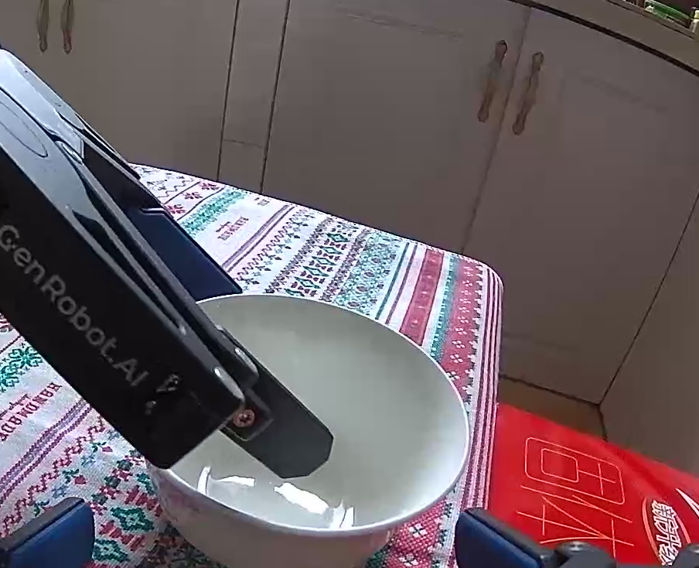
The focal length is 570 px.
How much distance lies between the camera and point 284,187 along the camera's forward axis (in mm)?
1029

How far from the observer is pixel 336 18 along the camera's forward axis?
0.877 meters

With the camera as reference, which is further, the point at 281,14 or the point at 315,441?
the point at 281,14

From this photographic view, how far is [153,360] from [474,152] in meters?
0.910

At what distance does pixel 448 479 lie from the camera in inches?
5.85

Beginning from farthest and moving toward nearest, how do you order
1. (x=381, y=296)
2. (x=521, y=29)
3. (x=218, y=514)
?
(x=521, y=29), (x=381, y=296), (x=218, y=514)

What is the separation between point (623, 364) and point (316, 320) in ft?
3.300

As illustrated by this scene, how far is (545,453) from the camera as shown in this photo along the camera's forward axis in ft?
0.876

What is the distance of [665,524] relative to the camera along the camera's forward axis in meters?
0.238

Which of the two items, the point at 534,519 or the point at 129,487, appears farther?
the point at 534,519

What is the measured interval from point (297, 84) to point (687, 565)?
3.136ft

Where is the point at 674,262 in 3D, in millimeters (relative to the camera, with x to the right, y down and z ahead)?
(589, -59, 925)

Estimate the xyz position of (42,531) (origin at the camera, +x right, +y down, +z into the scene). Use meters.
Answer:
(-0.062, 0.049, 0.097)

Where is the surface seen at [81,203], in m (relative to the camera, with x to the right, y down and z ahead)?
(-0.045, -0.015, 0.091)

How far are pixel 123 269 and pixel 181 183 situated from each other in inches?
14.52

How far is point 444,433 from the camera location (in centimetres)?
16.9

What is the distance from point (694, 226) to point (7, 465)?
1025 mm

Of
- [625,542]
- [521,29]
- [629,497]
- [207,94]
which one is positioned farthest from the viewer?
[207,94]

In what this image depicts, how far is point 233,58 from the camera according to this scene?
3.066ft

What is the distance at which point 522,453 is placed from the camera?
264mm

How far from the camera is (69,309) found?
83 mm

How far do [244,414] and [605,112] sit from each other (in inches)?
36.00

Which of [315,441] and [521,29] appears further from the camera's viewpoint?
[521,29]
